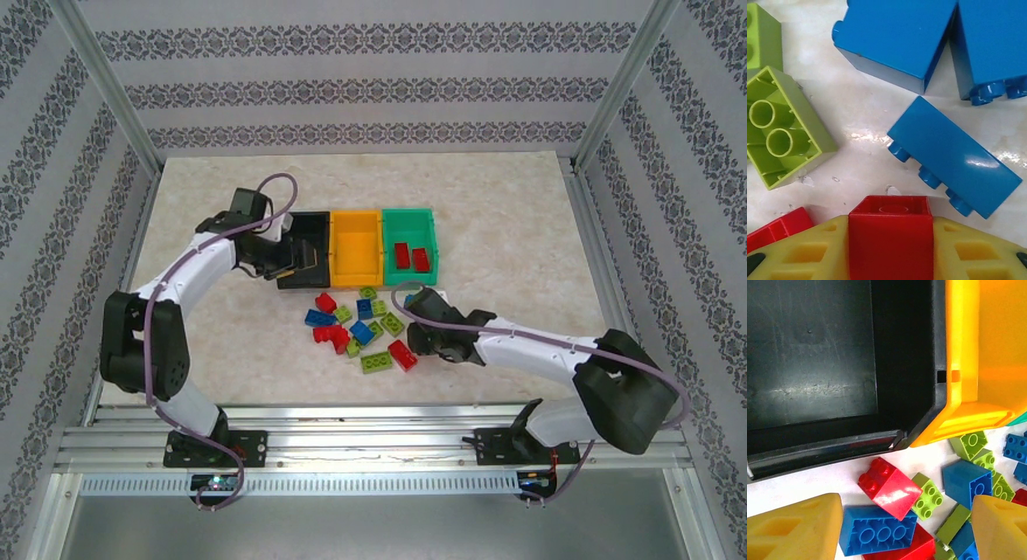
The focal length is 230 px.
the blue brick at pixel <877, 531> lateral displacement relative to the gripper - left 2.5 cm
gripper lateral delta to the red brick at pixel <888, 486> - left 1.4 cm
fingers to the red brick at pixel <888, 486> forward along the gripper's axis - 7.1 cm
